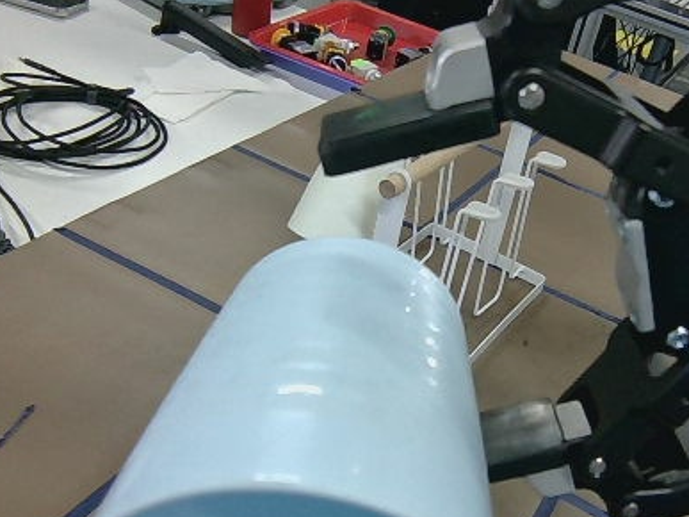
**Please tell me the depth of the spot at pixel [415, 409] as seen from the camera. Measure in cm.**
14.4 cm

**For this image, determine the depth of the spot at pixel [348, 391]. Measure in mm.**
141 mm

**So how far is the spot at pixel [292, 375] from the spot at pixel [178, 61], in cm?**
119.7 cm

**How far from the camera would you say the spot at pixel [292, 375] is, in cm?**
14.5 cm

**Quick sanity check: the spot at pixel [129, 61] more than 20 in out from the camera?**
Yes

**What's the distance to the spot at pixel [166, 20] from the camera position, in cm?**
135.4 cm

